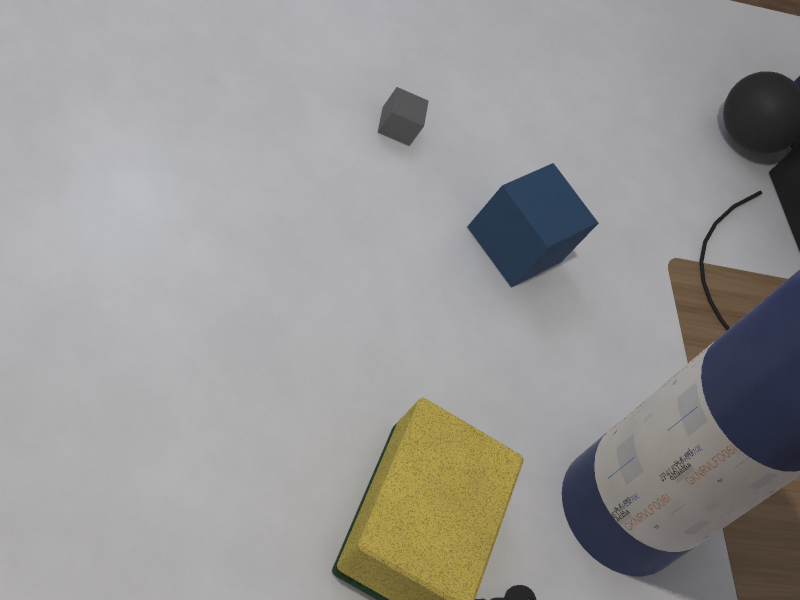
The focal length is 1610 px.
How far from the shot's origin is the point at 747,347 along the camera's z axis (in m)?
0.857

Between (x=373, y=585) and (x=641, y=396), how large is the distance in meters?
0.269

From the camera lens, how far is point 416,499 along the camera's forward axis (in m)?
0.911

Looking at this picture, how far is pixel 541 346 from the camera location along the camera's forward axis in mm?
1065

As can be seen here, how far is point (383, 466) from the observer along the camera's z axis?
3.073ft

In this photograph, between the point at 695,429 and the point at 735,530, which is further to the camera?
the point at 735,530

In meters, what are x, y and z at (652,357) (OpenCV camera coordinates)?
(0.173, 0.039, 1.103)

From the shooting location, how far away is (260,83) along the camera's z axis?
107.7 centimetres

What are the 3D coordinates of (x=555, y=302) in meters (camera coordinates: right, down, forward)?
(0.105, 0.002, 1.090)

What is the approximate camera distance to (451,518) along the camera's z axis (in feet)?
3.000

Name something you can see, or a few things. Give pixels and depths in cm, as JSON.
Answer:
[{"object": "block", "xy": [403, 116], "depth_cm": 108.4}]

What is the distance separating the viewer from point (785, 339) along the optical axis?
830 millimetres

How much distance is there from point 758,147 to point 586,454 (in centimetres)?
35.0

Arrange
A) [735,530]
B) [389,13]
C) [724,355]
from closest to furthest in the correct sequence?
[724,355]
[735,530]
[389,13]

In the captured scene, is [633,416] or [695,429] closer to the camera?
[695,429]

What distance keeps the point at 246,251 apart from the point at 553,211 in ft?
0.679

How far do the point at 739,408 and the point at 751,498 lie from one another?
0.074 meters

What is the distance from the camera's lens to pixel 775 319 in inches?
33.05
